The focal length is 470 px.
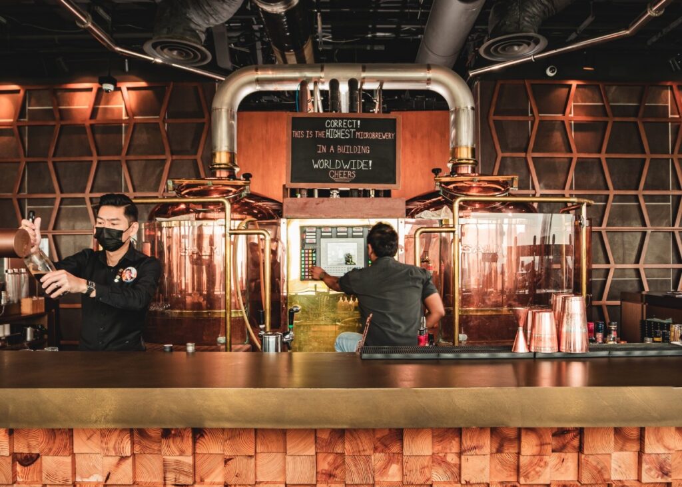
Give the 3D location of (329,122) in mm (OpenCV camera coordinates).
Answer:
(-88, -907, 3541)

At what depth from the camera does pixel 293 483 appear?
156cm

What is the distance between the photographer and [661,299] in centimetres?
595

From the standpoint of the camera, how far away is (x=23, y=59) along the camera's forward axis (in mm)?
7445

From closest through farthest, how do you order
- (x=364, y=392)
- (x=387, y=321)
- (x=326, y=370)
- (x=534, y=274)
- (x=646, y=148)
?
(x=364, y=392), (x=326, y=370), (x=387, y=321), (x=534, y=274), (x=646, y=148)

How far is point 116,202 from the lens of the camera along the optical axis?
2.75 meters

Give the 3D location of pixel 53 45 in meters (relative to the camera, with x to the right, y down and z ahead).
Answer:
(-4.33, -2.98, 7.09)

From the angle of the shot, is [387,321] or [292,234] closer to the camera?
[387,321]

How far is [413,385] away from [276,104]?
7858 millimetres

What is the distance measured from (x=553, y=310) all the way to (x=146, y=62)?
23.9ft

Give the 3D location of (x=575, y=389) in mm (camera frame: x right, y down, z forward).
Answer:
(725, 452, 1457)

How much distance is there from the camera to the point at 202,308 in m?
5.14

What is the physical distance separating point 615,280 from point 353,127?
568 centimetres

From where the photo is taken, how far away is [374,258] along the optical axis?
3.01 metres

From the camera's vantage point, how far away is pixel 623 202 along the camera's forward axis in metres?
7.24

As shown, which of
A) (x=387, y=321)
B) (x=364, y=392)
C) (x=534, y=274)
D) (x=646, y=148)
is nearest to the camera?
(x=364, y=392)

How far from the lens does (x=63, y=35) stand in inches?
261

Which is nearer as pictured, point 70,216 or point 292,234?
point 292,234

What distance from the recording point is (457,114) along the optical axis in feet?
14.3

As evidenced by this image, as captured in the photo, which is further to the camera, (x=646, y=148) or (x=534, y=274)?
(x=646, y=148)

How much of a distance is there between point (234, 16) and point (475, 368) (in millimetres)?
6243

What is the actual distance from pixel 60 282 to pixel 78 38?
609 centimetres

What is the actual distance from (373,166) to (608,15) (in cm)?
524
